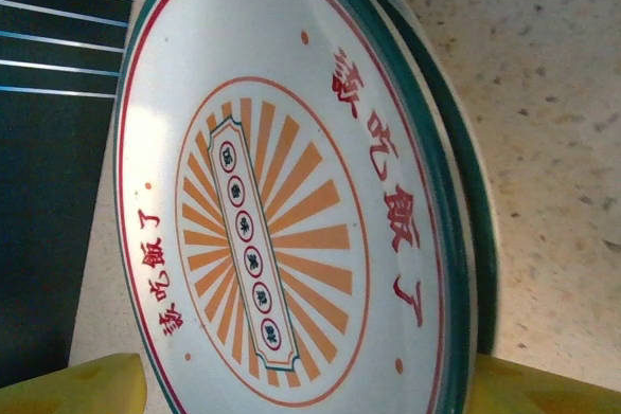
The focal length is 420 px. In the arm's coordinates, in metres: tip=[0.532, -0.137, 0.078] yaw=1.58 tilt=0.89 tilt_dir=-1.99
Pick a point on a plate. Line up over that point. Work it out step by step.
Plate: pixel (284, 204)
Spot straight below the gripper: (385, 330)
Offset right in the picture: about -0.045 m
Offset up in the picture: about 0.032 m
Picture right, in the arm's axes = (cos(yaw), sin(yaw)) = (cos(1.58), sin(1.58)) = (-0.009, 1.000)
Picture up, in the arm's axes = (-sin(yaw), cos(yaw)) = (-1.000, -0.009)
Move = offset right * picture right + offset up * picture up = -0.045 * (-0.009, 1.000) + 0.032 * (-1.000, -0.009) = (-0.032, -0.045) m
Target = tip + move = (0.532, -0.137) + (-0.032, -0.045) = (0.500, -0.182) m
Distance to move = sqrt((-0.032)^2 + (-0.045)^2) = 0.055 m
Lined up before the move (within 0.02 m)? 0.055 >= 0.02, so no
